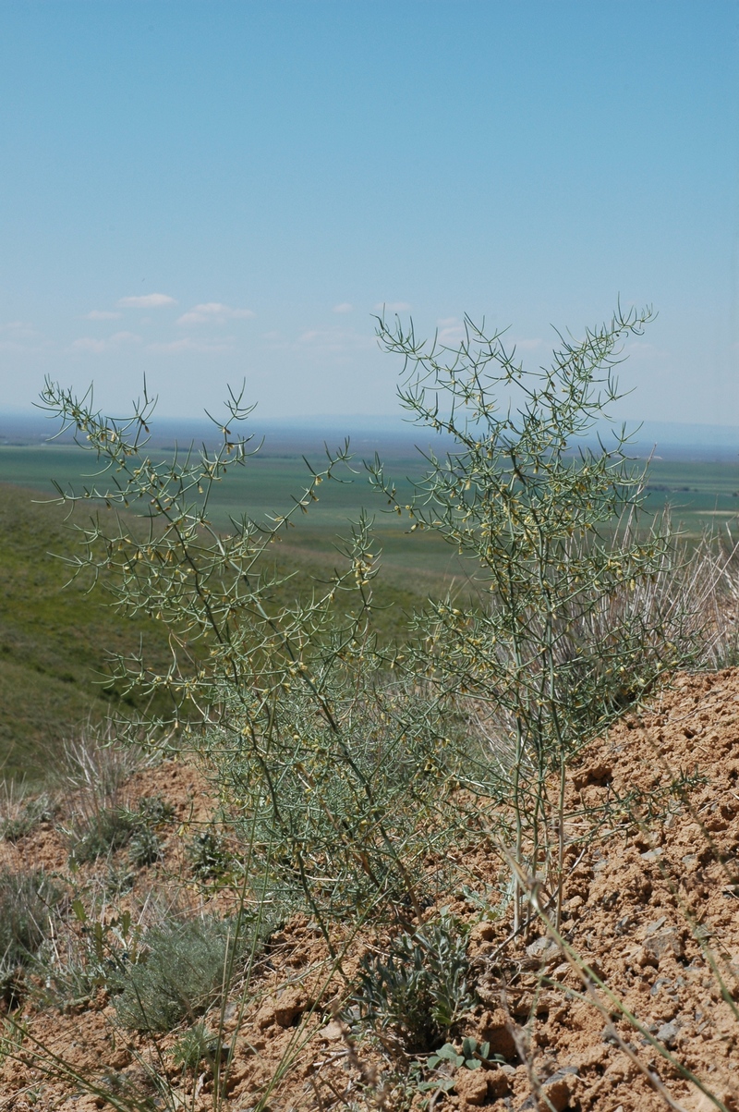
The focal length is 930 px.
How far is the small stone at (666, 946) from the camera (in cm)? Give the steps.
Edge pixels: (642, 944), (683, 944)
Physical span: about 11.5 cm
Span in the image = 683 - 642 = 41 px
Distance from the camera = focal length * physical span / span in the image = 930 * 11.5 / 41 = 260.9 cm
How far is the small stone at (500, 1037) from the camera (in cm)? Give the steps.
Edge pixels: (490, 1011), (506, 1059)
Physical span: about 14.2 cm
Span in the image = sqrt((506 - 490)^2 + (1059 - 1011)^2) = 51 px
Distance from the camera = focal length * physical span / span in the image = 930 * 14.2 / 51 = 258.9 cm
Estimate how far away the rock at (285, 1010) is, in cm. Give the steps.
Edge pixels: (257, 1026), (308, 995)
Physical span: about 20.1 cm
Span in the image = sqrt((308 - 257)^2 + (1026 - 995)^2) = 60 px
Distance from the camera = focal length * physical span / span in the image = 930 * 20.1 / 60 = 311.6 cm
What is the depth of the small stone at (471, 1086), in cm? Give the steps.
Edge pixels: (476, 1068), (476, 1105)
Physical span: about 9.3 cm
Span in the image = 1105 - 1068 = 37 px
Distance from the camera = focal length * physical span / span in the image = 930 * 9.3 / 37 = 233.8 cm
